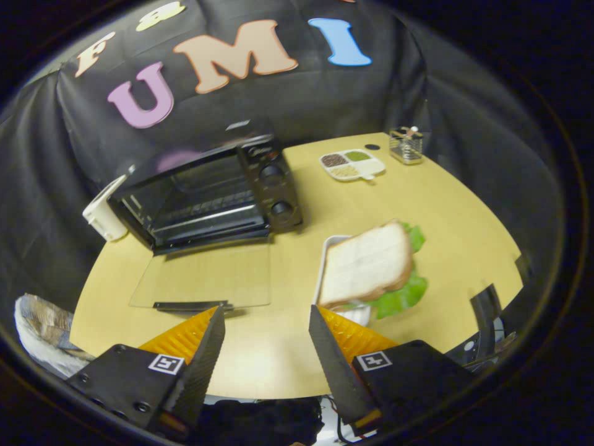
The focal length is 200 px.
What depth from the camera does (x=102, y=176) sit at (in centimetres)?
59.1

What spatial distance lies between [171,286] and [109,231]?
38.7cm

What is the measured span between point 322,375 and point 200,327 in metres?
0.198

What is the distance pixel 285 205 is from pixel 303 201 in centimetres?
12.9

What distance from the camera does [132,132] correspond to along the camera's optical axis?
1.723 ft

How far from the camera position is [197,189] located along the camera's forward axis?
1.567 feet

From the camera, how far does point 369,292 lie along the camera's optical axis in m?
0.180

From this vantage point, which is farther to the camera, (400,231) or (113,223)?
(113,223)

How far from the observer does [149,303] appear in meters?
0.287

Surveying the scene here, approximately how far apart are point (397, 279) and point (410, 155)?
1.627 ft

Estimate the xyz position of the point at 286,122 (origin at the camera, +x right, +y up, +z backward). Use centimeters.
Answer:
(-2.7, 41.6, -65.4)

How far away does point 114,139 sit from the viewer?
1.672 ft

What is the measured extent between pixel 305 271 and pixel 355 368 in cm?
25.2

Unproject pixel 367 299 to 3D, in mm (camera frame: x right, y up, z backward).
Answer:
(74, -86, -182)

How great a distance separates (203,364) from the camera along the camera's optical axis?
6.8cm

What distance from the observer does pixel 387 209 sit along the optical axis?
39.1 centimetres

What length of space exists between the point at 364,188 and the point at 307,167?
7.56 inches

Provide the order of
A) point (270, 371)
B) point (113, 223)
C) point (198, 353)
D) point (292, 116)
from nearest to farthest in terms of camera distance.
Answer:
point (198, 353) → point (270, 371) → point (113, 223) → point (292, 116)

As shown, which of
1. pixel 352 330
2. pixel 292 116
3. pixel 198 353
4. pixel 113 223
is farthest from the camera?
pixel 292 116

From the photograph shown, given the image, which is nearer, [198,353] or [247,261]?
[198,353]

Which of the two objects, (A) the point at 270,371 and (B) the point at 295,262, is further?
(B) the point at 295,262

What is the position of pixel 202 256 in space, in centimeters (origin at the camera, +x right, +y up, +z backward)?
(-18.7, -7.6, -36.5)

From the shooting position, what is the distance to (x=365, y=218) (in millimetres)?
382
